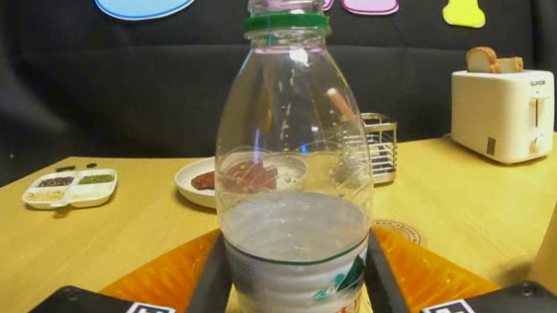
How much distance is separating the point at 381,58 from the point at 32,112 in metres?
0.839

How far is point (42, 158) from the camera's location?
0.649 metres

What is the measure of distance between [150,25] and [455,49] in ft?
2.383

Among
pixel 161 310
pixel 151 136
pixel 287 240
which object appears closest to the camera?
pixel 161 310

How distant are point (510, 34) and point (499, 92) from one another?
1.781ft

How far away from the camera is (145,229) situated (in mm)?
341

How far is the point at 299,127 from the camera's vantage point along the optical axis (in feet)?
0.326

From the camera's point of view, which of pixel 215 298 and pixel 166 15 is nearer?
pixel 215 298

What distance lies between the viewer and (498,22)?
2.279 feet

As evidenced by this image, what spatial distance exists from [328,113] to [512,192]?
1.211ft

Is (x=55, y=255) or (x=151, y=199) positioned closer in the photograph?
(x=55, y=255)

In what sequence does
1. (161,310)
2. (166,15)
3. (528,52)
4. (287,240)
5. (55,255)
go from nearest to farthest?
1. (161,310)
2. (287,240)
3. (55,255)
4. (166,15)
5. (528,52)

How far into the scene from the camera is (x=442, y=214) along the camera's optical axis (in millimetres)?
313

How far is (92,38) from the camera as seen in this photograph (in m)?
0.569

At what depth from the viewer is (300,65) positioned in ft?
0.323

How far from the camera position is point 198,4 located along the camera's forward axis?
0.573 meters

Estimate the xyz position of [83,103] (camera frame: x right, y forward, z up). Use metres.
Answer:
(-0.431, 0.614, 0.111)

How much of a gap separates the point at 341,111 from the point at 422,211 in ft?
0.908

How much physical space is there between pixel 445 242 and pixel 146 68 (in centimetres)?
61.4

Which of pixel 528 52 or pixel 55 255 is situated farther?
pixel 528 52

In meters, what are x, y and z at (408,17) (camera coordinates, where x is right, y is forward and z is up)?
(0.302, 0.644, 0.363)

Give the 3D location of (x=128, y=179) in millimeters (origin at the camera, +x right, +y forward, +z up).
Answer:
(-254, 512, -55)

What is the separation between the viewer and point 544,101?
37.8 cm
